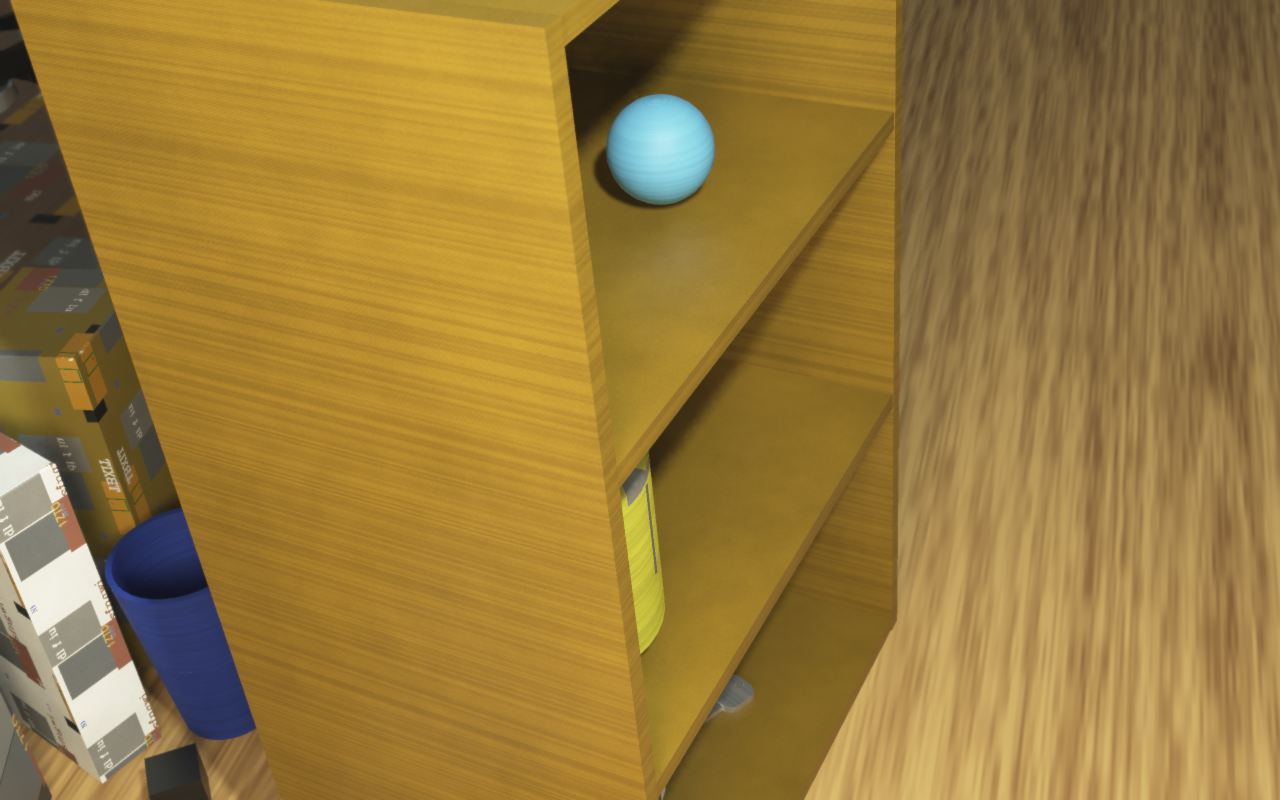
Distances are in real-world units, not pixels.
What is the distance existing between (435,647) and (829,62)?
0.278 metres

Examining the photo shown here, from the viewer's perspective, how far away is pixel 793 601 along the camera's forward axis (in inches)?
32.00

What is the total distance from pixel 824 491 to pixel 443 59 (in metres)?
0.321

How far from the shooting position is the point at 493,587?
1.677ft

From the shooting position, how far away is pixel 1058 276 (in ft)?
3.441

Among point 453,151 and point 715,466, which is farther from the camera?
point 715,466

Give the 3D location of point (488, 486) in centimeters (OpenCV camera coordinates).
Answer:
(-4.6, 2.6, 48.3)

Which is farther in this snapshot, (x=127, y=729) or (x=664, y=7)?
(x=127, y=729)

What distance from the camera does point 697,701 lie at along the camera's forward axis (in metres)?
0.576

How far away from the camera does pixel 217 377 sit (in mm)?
515

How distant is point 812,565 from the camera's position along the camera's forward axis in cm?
80.0

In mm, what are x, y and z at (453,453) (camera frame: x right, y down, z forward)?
(-57, 16, 482)

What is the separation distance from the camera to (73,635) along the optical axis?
72.2 cm

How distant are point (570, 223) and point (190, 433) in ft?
0.648

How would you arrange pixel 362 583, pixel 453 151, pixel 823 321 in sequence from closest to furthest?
pixel 453 151 < pixel 362 583 < pixel 823 321

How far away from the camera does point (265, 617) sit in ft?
1.922

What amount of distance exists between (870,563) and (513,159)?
42.8cm
